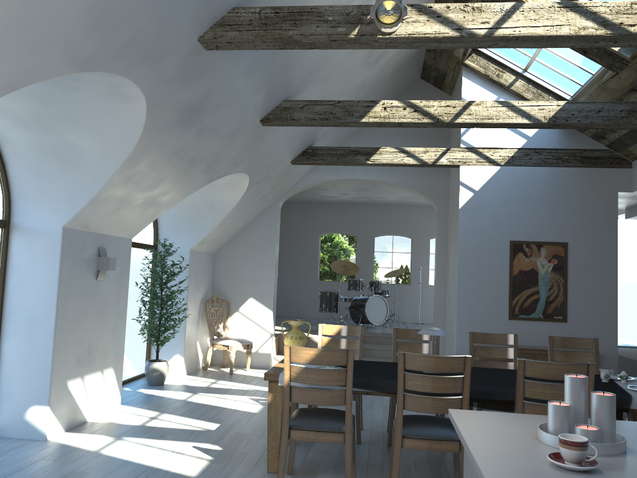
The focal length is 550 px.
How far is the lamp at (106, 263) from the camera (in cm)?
543.0
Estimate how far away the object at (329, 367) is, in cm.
430.1
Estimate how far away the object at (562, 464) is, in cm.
176.4
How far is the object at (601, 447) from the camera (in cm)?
205.0
